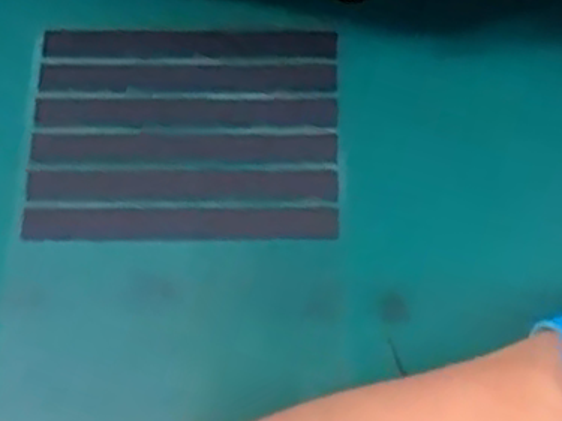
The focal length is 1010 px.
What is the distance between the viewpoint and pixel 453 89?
1.034 ft

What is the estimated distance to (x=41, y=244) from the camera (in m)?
0.291

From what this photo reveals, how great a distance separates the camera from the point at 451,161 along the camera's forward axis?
30.4 centimetres

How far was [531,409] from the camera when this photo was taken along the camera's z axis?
0.215 metres

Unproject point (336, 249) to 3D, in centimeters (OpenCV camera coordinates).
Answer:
(1.6, 1.1, 29.1)

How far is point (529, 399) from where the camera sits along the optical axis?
0.217 meters

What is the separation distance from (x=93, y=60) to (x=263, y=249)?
82mm

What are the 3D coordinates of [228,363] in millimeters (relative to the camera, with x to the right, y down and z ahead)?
(-14, 42, 280)

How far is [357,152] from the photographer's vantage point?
0.303 meters

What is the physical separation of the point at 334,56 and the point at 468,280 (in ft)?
0.272

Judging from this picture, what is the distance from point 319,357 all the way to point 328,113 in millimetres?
76

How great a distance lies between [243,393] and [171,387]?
0.020 meters

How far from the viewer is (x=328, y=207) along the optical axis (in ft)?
0.968

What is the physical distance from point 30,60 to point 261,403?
0.422 feet

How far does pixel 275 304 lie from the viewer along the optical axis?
0.937ft

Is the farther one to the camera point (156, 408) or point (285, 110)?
point (285, 110)

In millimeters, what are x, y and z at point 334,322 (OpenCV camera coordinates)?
(15, 32, 283)

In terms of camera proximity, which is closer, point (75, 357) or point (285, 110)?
point (75, 357)

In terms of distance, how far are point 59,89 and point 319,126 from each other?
0.263 feet

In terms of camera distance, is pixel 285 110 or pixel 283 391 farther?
pixel 285 110

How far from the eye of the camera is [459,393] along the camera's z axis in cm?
22.4
